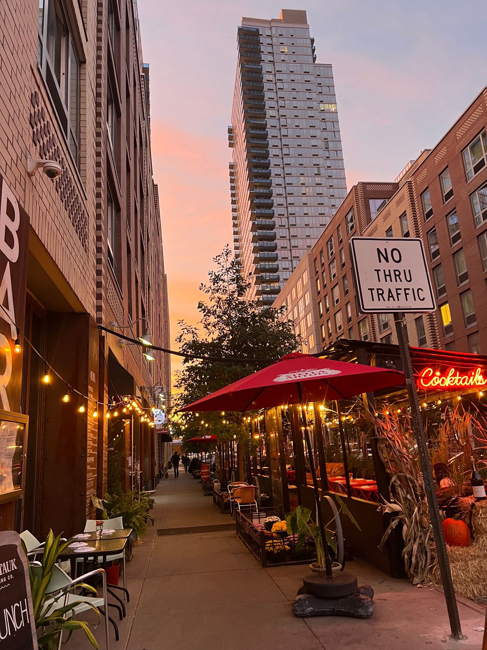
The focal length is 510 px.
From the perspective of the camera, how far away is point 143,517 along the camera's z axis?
10734 millimetres

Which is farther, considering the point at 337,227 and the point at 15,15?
the point at 337,227

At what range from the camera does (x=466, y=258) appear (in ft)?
92.4

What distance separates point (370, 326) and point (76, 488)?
35.6m

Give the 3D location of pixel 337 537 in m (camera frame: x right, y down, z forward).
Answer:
(1.25, 2.80, 6.67)

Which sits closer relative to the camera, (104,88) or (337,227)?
(104,88)

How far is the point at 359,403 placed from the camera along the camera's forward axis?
25.7ft

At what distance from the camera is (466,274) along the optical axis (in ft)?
93.7

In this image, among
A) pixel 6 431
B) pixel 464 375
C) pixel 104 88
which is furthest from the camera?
pixel 104 88

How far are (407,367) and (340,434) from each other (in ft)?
16.4

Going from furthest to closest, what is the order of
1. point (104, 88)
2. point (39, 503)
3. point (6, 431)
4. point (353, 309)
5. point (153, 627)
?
point (353, 309)
point (104, 88)
point (39, 503)
point (153, 627)
point (6, 431)

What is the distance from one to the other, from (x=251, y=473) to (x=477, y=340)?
627 inches

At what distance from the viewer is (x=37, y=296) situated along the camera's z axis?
7.28 meters

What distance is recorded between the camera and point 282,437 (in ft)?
43.0

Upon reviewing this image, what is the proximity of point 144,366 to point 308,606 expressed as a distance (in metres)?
19.1

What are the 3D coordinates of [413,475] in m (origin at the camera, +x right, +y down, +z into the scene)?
(2.39, 2.11, 7.10)

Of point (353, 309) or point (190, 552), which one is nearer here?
point (190, 552)

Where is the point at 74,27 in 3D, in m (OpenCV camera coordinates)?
(-2.88, -5.08, 8.62)

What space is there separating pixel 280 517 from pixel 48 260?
799 centimetres

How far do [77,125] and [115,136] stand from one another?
6809mm

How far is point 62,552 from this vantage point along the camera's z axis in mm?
5535

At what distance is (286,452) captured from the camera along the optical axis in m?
20.0

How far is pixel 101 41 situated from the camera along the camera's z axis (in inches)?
440
